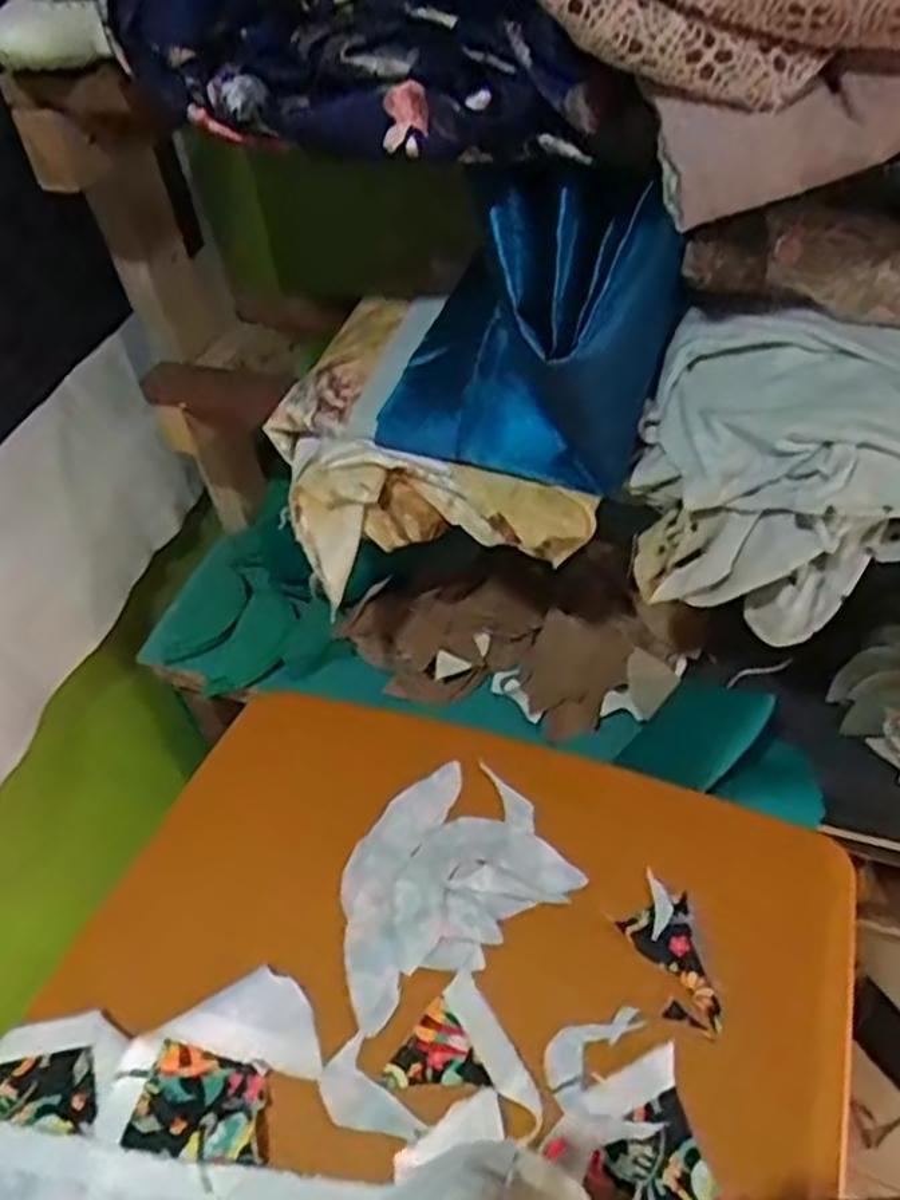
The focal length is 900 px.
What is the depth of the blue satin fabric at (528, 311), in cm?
58.0
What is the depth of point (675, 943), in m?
0.554
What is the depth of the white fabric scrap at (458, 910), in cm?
60.9
